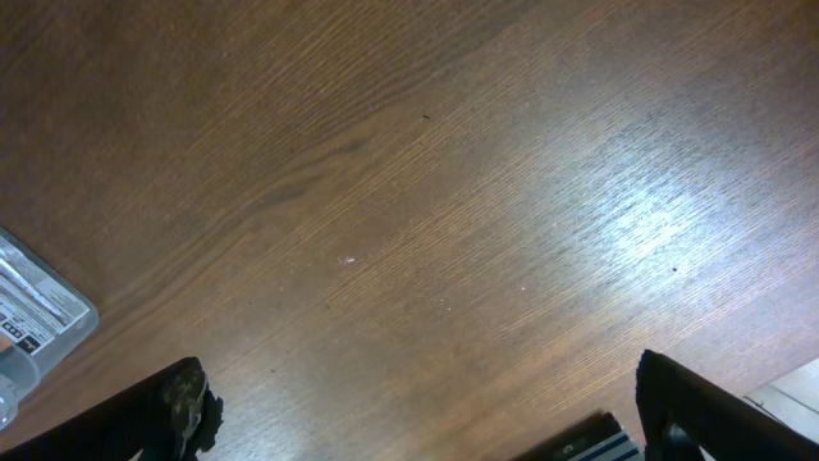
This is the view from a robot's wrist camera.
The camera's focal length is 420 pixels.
[request] Looking at this frame, should the TCP go left to align with the container seen at (49, 318)?
[A] Yes
[B] No
[reply] A
[request] How far ahead of your fingertips is the container seen at (49, 318), counting only the way the gripper faces?
[A] 0.31 m
[B] 0.63 m
[C] 1.29 m
[D] 0.15 m
[reply] D
